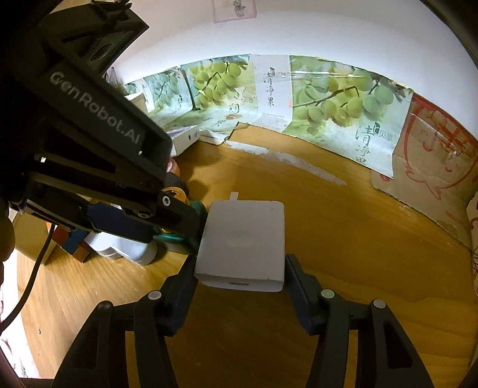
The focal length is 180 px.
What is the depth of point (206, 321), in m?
0.110
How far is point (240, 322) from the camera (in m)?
0.108
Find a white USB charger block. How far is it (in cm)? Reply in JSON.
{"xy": [241, 252], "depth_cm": 10.5}
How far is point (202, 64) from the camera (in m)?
0.247
